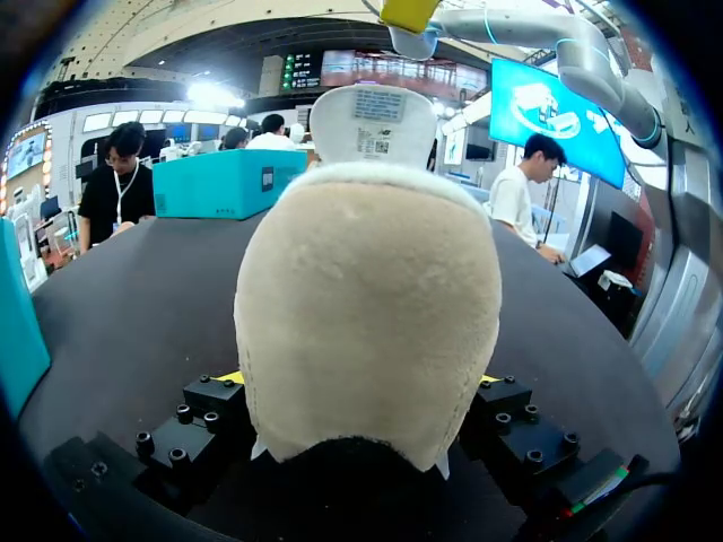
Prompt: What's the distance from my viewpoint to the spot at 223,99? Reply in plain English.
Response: Its depth is about 3949 mm.

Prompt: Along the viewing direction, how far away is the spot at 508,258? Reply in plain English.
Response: Close to 373 mm.

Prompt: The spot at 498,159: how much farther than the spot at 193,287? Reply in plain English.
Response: Depth difference is 3739 mm.

